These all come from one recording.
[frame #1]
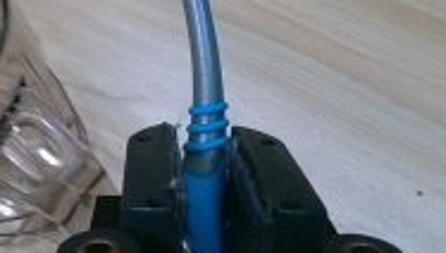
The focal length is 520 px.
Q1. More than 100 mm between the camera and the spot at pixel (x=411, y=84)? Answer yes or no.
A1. yes

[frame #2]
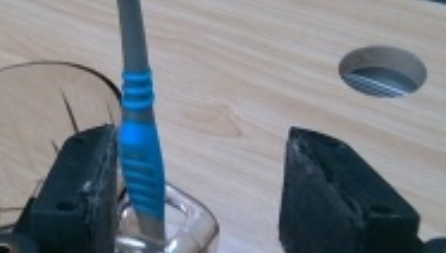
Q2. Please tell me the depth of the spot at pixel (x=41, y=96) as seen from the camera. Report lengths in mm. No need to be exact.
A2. 195

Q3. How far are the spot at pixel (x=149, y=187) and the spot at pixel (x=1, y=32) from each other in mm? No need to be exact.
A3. 306

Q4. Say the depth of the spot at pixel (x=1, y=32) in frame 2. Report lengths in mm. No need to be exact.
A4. 395

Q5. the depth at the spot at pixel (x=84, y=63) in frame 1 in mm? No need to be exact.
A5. 244

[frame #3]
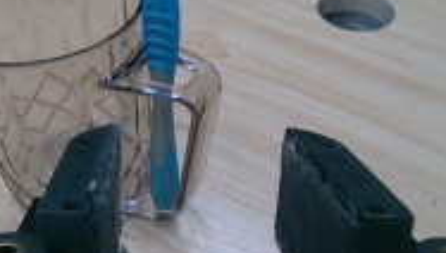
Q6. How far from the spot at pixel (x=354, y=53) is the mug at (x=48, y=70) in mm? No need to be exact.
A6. 218

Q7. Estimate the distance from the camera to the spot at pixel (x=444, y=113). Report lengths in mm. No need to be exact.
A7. 294

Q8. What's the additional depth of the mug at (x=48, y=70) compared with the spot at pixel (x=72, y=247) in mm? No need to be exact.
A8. 86

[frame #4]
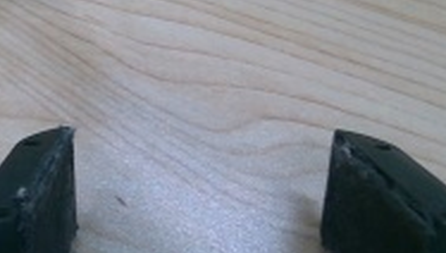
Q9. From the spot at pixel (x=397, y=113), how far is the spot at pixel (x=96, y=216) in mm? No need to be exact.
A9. 75

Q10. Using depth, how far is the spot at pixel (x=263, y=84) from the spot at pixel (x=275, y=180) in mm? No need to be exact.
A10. 26

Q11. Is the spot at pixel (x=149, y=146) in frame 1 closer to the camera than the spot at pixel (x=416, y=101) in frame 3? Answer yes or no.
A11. yes

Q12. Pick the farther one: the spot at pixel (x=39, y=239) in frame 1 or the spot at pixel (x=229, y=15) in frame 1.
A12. spot at pixel (x=229, y=15) in frame 1

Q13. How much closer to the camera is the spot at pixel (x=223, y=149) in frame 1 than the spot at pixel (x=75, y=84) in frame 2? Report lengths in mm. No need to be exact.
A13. 92

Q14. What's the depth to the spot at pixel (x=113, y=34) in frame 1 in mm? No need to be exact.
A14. 251

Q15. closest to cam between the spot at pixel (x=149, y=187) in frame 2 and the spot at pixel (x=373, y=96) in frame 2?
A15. spot at pixel (x=149, y=187) in frame 2

